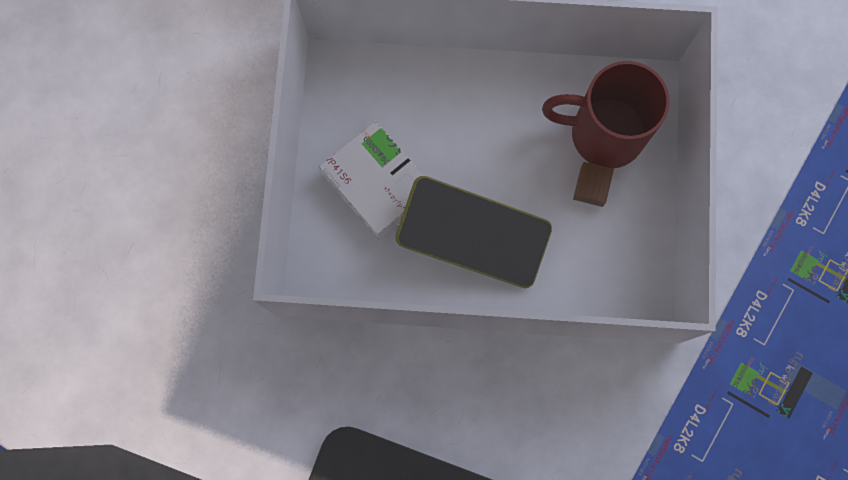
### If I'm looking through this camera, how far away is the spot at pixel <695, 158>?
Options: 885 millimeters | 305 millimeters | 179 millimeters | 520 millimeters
885 millimeters

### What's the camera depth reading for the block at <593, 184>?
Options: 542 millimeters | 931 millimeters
931 millimeters

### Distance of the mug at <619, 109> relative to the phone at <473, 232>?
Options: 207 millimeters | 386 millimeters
207 millimeters

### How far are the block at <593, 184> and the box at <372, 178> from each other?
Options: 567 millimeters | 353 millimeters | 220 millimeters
220 millimeters

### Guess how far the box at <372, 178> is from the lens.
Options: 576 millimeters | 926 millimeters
926 millimeters

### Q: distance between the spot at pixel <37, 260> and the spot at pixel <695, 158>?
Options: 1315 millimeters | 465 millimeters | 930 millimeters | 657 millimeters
657 millimeters

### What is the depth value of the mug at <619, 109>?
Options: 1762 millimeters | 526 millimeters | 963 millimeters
963 millimeters

